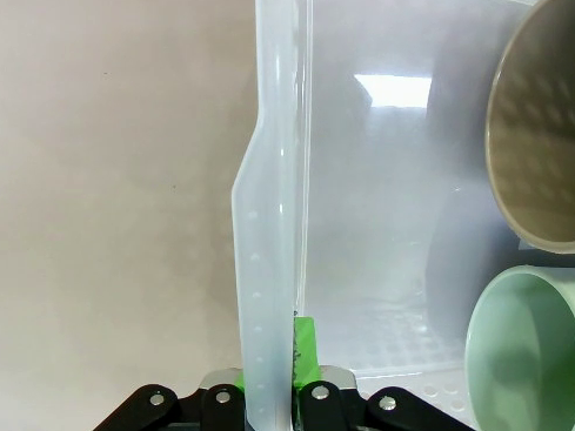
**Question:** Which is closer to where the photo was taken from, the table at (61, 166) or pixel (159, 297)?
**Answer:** The table at (61, 166)

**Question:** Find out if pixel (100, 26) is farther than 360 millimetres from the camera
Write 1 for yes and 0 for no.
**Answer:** 0

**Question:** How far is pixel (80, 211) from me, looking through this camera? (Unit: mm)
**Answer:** 192 millimetres

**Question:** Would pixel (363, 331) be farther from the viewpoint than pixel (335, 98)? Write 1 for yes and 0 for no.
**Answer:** 1

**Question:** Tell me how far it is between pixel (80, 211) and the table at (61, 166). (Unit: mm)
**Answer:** 25 millimetres

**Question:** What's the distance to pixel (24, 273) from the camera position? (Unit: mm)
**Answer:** 206 millimetres

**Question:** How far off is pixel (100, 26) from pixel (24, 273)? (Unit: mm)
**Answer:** 140 millimetres

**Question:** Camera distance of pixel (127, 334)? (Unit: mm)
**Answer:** 221 millimetres

